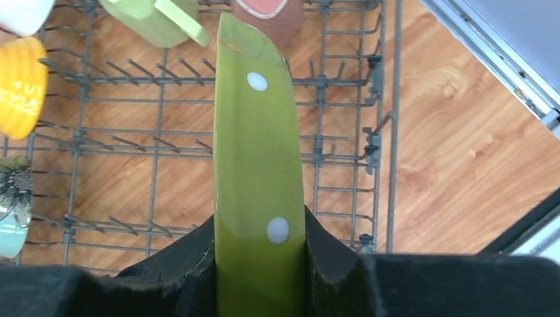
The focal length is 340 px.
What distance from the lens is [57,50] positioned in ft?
1.492

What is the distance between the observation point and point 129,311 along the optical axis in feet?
0.154

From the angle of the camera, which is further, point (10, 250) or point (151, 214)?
point (151, 214)

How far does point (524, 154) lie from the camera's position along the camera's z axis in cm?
40.3

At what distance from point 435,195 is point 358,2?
26.1cm

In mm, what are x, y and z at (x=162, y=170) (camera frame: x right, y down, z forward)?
(-156, 16, 455)

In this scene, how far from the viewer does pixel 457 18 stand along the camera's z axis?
0.453 m

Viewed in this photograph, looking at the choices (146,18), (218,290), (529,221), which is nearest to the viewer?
(218,290)

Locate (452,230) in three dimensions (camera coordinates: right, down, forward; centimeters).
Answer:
(20.4, 8.6, 40.3)

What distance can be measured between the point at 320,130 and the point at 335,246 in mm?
333

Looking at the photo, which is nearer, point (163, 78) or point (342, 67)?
point (342, 67)

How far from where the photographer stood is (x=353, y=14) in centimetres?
44.3

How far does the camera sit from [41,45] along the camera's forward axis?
1.293ft

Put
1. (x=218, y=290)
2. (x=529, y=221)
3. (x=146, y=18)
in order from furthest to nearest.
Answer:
1. (x=529, y=221)
2. (x=146, y=18)
3. (x=218, y=290)

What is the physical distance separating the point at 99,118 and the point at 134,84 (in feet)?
0.224

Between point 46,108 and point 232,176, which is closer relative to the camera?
point 232,176

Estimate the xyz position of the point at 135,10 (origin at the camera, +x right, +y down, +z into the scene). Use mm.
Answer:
(-142, -145, 339)

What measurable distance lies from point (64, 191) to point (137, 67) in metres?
0.200

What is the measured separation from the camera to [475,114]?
415mm

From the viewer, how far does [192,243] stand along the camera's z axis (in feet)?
0.311

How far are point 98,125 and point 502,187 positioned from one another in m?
0.524

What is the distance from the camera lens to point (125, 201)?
45.7 cm

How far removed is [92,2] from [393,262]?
544 mm
